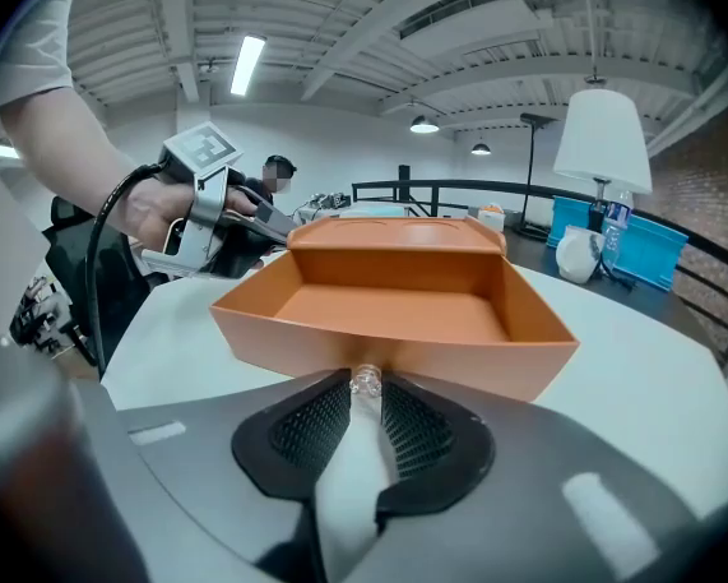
Operator: For my depth test, please say which of the spot at pixel 304,212 and the spot at pixel 327,283 is the farther object.
Robot: spot at pixel 304,212
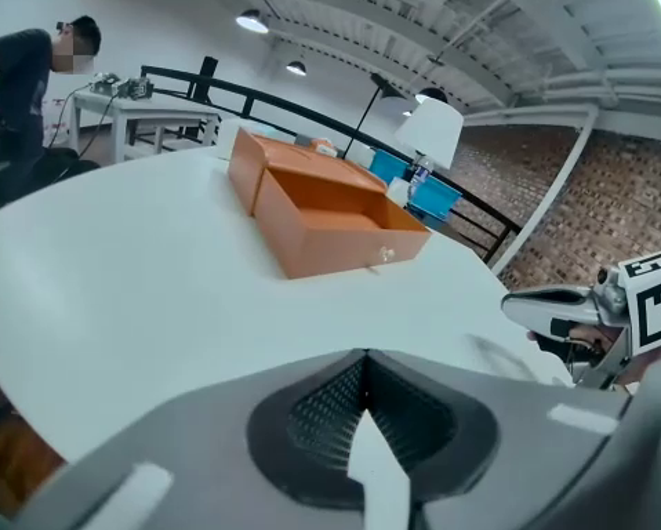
Operator: For my depth test, please say which of the box at 323,213 and the spot at pixel 287,359 is the farther object.
Robot: box at 323,213
